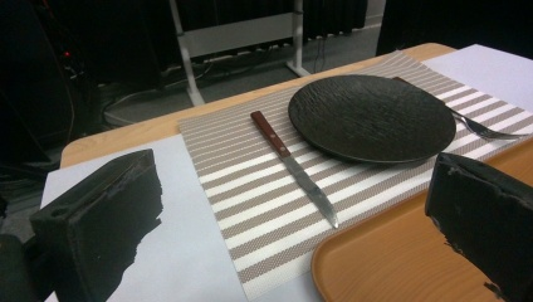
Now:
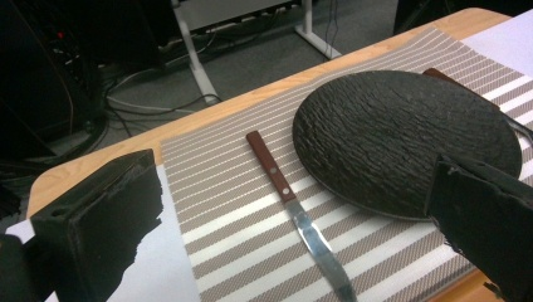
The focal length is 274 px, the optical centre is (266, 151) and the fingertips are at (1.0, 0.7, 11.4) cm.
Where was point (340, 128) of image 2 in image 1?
[324, 112]
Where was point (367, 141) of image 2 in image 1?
[346, 120]
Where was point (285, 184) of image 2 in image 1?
[282, 145]
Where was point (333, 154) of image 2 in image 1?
[320, 126]
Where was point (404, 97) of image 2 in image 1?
[375, 94]
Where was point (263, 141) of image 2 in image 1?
[264, 118]
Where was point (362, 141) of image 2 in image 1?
[342, 120]
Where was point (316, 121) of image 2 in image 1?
[306, 106]
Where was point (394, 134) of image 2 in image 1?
[366, 116]
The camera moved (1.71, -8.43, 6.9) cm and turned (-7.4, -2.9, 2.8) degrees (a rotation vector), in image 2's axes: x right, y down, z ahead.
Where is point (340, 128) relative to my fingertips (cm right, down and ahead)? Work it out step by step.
In image 1: (324, 112)
Lens distortion: small
With the camera's turn undone = (324, 112) rotated by (7.4, 2.9, -2.8) degrees = (338, 71)
Disparity in y = 71 − 128 = -57 px
Pixels from centre = 71 − 151 = -80 px
Depth = (focal length × move down − pixels from centre × move ahead) / disparity = (274 × (-8.43) − (-80) × 6.9) / (-57) = (-2309.82 − (-552)) / (-57) = -1757.82 / (-57) = 30.8 cm
Right of the camera = (x − centre x) × depth / focal length = (340 − 266) × 30.8 / 274 = 8.3 cm
Down from the camera = (y − centre y) × depth / focal length = (128 − 151) × 30.8 / 274 = -2.6 cm
From the fingertips = (right, down, depth) − fingertips = (8.3, -2.6, 30.8) − (1.0, 0.7, 11.4) = (7.3, -3.3, 19.4) cm
Would the fingertips close on that exact spot? no
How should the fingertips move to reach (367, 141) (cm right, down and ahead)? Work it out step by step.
In image 1: (346, 120)
Lens distortion: small
With the camera's turn undone = (346, 120) rotated by (7.4, 2.9, -2.8) degrees = (361, 78)
Disparity in y = 78 − 141 = -63 px
Pixels from centre = 78 − 151 = -73 px
Depth = (focal length × move down − pixels from centre × move ahead) / disparity = (274 × (-8.43) − (-73) × 6.9) / (-63) = (-2309.82 − (-503.7)) / (-63) = -1806.12 / (-63) = 28.7 cm
Right of the camera = (x − centre x) × depth / focal length = (367 − 266) × 28.7 / 274 = 10.6 cm
Down from the camera = (y − centre y) × depth / focal length = (141 − 151) × 28.7 / 274 = -1.0 cm
From the fingertips = (right, down, depth) − fingertips = (10.6, -1.0, 28.7) − (1.0, 0.7, 11.4) = (9.6, -1.7, 17.3) cm
Would the fingertips close on that exact spot? no
